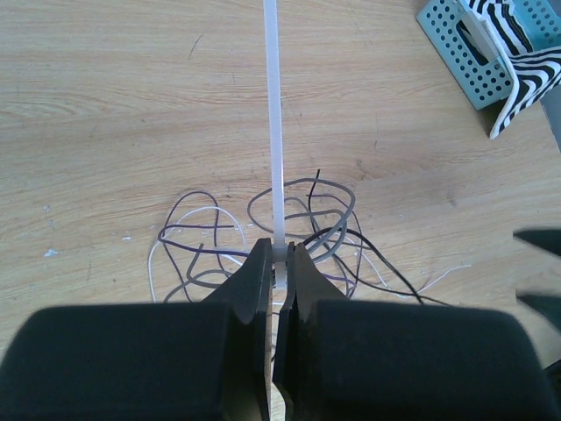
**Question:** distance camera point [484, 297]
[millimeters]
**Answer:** 491

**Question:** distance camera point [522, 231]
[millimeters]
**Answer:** 259

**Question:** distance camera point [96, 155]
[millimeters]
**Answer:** 354

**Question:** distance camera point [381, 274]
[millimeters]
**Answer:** 441

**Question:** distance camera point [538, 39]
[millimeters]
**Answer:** 654

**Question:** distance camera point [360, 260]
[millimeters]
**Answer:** 435

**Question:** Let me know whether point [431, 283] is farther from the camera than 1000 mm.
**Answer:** No

